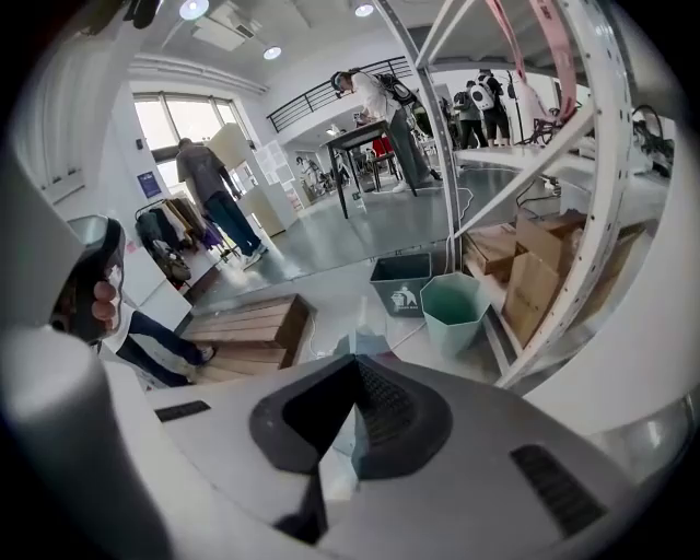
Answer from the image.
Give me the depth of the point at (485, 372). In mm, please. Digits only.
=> 461
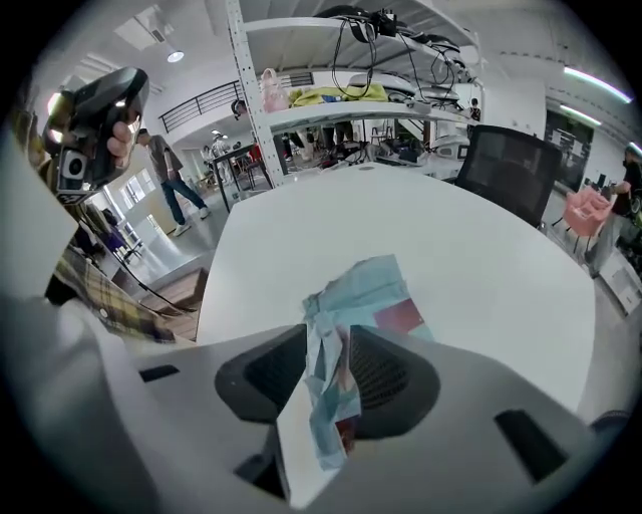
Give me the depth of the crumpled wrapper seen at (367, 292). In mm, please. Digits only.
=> 137
